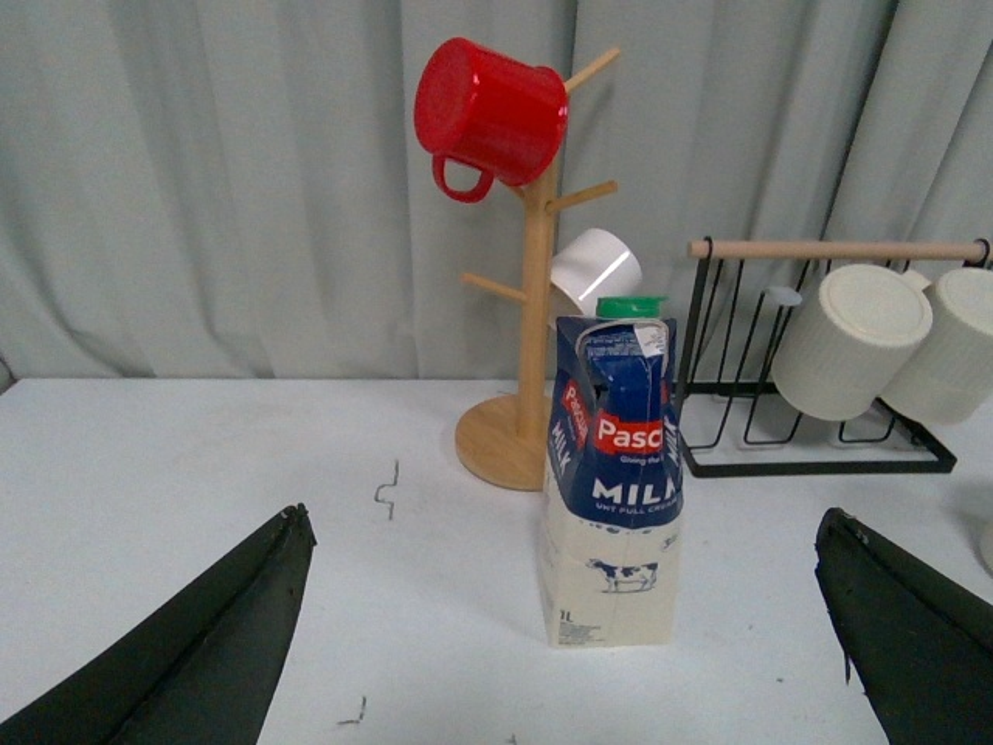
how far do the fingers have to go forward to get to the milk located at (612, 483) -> About 14.4 centimeters.
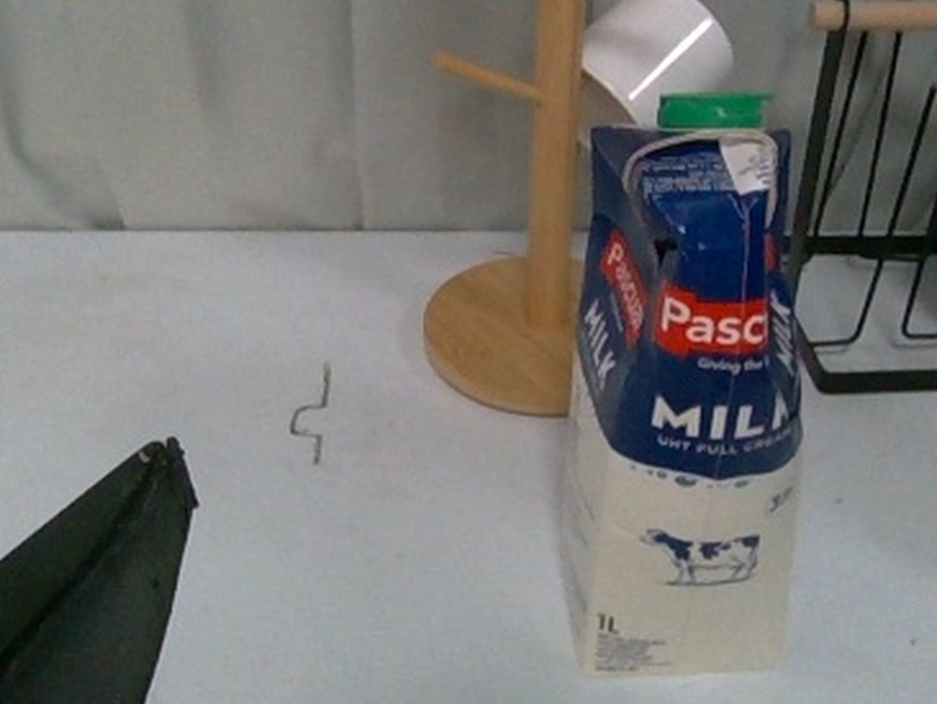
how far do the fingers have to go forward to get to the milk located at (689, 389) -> About 14.3 centimeters.
